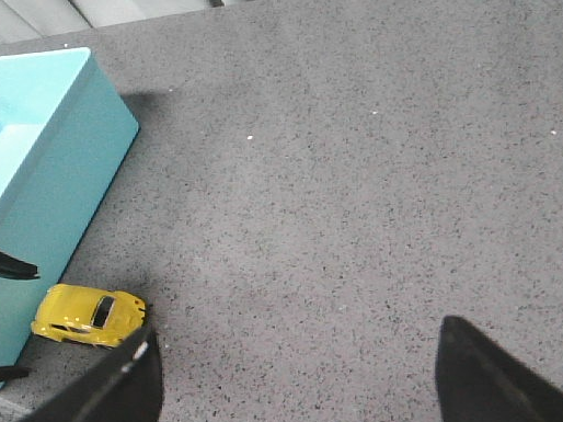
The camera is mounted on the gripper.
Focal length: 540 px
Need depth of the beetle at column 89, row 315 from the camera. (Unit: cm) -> Around 43.4 cm.
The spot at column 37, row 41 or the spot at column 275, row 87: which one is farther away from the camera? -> I'd go with the spot at column 37, row 41.
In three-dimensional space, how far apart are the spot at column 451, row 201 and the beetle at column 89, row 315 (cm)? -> It's about 29.8 cm.
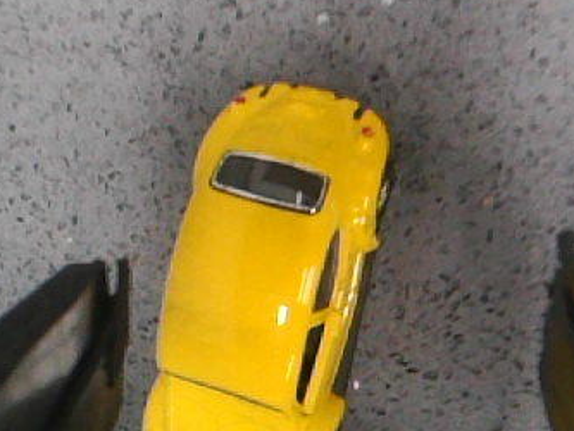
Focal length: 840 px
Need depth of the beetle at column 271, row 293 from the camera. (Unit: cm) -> Around 18.6 cm.
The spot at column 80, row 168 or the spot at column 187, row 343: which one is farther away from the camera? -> I'd go with the spot at column 80, row 168.
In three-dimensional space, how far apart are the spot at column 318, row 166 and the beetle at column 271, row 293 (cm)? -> It's about 3.0 cm.
